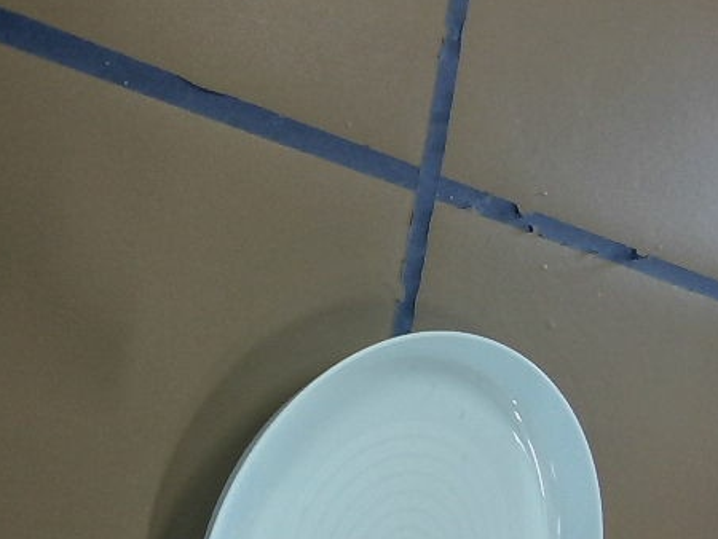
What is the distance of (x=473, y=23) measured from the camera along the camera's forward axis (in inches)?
12.22

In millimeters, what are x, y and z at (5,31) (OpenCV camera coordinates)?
(-101, -68, 212)

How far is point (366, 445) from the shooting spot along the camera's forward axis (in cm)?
27.6

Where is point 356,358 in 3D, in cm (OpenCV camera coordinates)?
(-0.1, 3.0, 25.4)

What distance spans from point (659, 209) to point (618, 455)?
12.2 centimetres

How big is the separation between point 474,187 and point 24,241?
0.578ft

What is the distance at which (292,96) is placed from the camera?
264mm

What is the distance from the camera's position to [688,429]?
15.32 inches

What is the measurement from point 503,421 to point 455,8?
0.170m

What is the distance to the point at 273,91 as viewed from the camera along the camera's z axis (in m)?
0.260

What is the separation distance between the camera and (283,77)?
26.2cm

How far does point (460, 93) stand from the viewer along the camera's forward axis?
306mm

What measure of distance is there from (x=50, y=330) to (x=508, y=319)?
187mm

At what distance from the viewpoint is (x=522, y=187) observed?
0.325m

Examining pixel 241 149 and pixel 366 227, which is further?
pixel 366 227

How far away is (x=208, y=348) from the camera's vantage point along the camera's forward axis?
0.244 metres

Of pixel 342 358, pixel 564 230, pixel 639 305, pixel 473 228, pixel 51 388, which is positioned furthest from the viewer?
pixel 639 305

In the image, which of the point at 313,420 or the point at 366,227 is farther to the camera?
the point at 366,227

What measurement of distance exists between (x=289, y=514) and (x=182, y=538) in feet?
0.128

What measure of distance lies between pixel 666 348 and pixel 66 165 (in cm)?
29.8

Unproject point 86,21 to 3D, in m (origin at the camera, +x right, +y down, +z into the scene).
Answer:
(-0.082, -0.075, 0.225)

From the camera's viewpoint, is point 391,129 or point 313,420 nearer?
point 313,420

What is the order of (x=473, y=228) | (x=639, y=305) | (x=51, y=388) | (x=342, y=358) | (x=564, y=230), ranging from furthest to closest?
(x=639, y=305)
(x=564, y=230)
(x=473, y=228)
(x=342, y=358)
(x=51, y=388)
